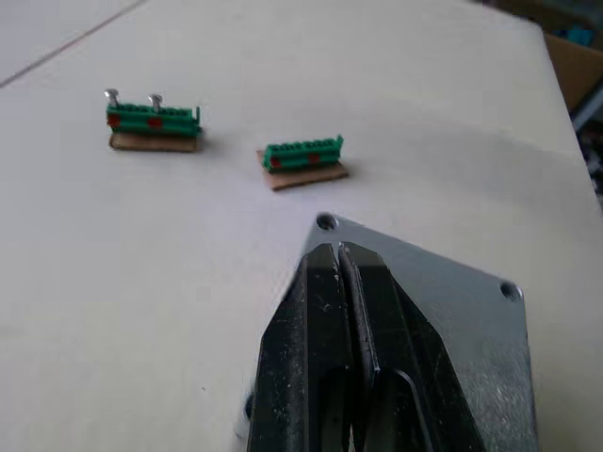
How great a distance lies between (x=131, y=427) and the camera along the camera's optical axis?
12.6cm

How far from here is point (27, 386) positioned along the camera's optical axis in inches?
5.00

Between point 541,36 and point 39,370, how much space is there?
593 mm

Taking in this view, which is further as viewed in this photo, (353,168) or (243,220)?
(353,168)

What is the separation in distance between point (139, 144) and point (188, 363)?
124 millimetres

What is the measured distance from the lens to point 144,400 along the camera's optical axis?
0.132 metres

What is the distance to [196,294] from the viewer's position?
161mm

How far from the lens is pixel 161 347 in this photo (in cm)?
14.4

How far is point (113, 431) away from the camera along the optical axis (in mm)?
124

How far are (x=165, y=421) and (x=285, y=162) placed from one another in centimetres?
13.6

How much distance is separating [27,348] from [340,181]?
169 mm

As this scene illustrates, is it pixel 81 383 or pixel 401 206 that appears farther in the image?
pixel 401 206

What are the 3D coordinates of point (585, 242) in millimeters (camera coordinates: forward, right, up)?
(237, 182, -11)

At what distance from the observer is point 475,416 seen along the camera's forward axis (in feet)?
0.305

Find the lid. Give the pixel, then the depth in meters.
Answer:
[442, 311], 0.112 meters

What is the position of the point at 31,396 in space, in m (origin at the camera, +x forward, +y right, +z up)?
(0.125, -0.093, -0.059)

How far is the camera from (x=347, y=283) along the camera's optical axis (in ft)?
0.264

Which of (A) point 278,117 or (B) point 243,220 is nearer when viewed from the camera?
(B) point 243,220
